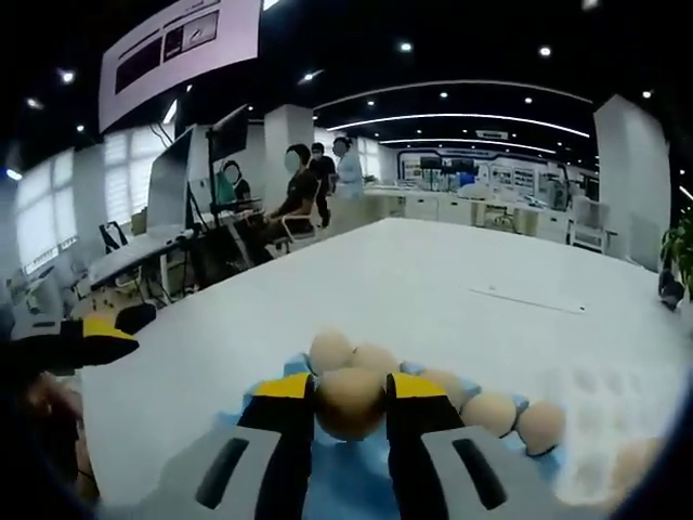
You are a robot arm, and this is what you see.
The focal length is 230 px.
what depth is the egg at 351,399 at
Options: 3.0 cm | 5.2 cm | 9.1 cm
9.1 cm
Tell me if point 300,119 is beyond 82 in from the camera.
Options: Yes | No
Yes
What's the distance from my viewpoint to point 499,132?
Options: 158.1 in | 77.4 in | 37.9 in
158.1 in
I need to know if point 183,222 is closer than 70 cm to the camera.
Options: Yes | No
Yes
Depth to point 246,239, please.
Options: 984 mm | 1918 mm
1918 mm
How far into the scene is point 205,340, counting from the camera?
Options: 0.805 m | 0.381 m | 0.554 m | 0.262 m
0.262 m
